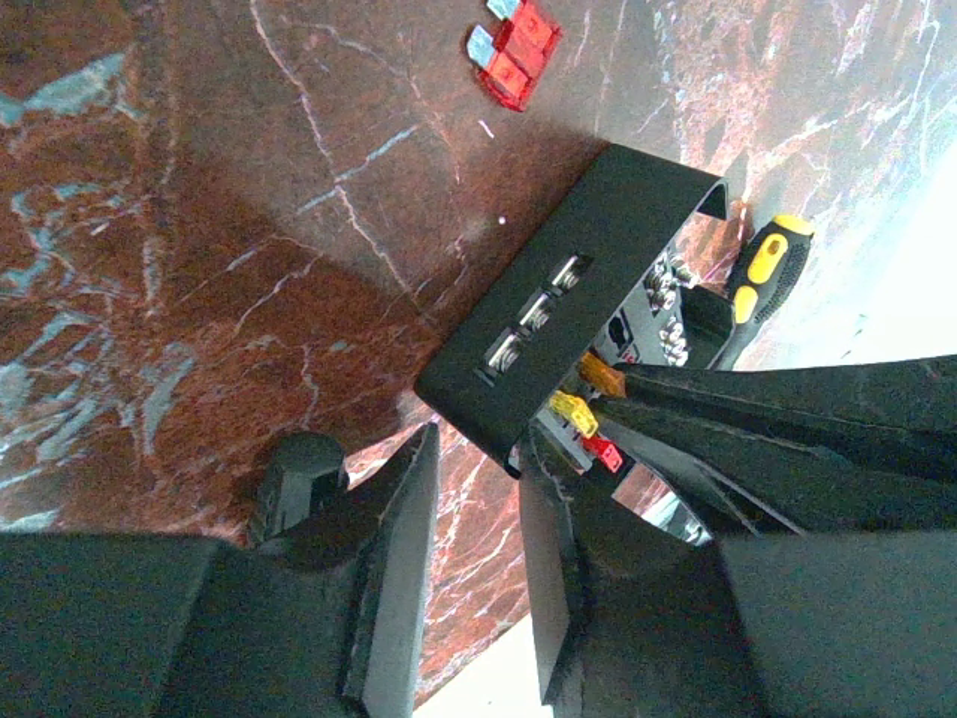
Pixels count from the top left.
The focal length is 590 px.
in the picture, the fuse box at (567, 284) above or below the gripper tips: above
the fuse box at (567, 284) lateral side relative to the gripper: right
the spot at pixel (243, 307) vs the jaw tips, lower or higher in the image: higher
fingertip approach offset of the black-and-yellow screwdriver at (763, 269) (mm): 111
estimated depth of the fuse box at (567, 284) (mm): 139
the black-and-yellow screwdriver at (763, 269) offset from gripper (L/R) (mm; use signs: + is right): +130
